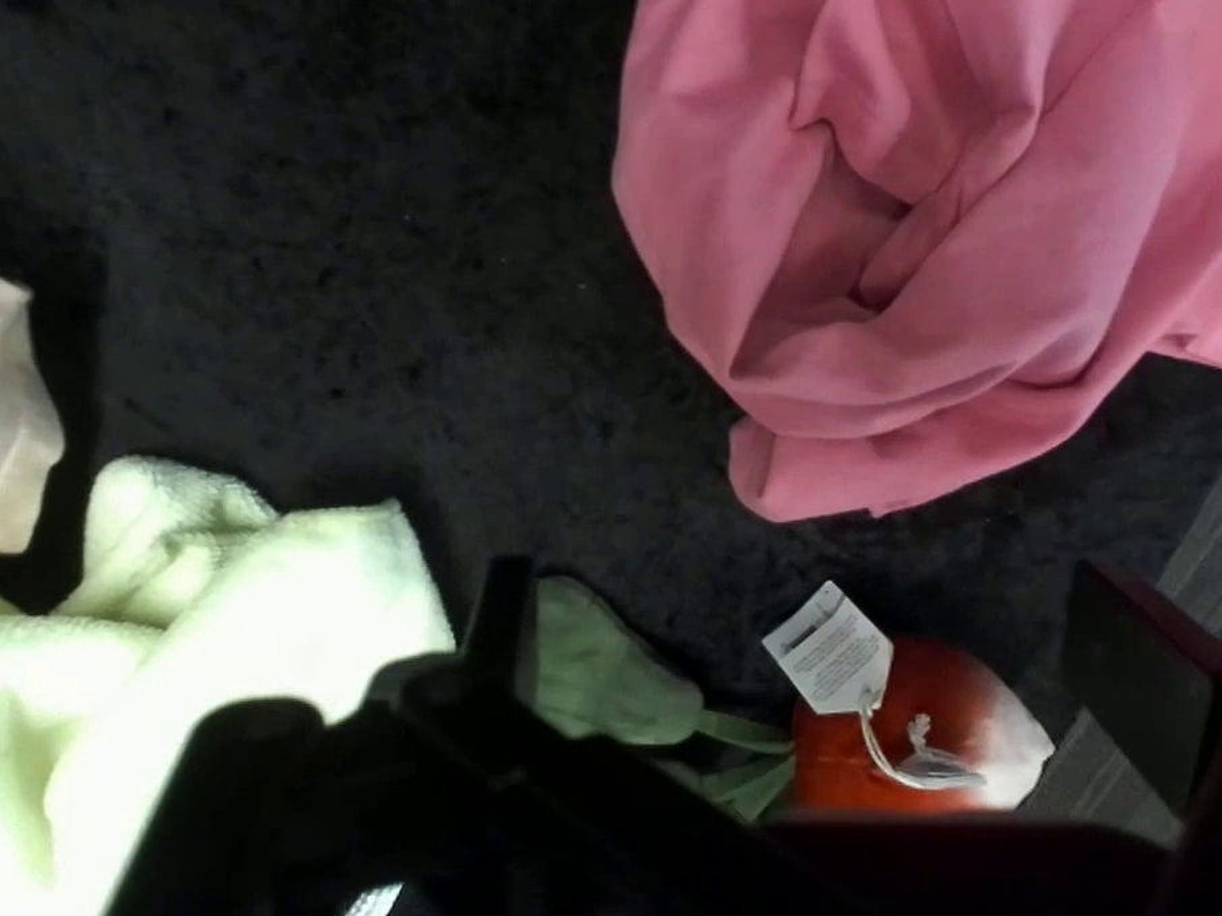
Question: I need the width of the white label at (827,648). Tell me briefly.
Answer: The width of the white label at (827,648) is 3.2cm.

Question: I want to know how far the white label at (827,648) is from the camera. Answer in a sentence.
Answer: From the look of it, the white label at (827,648) is 32.8cm from the camera.

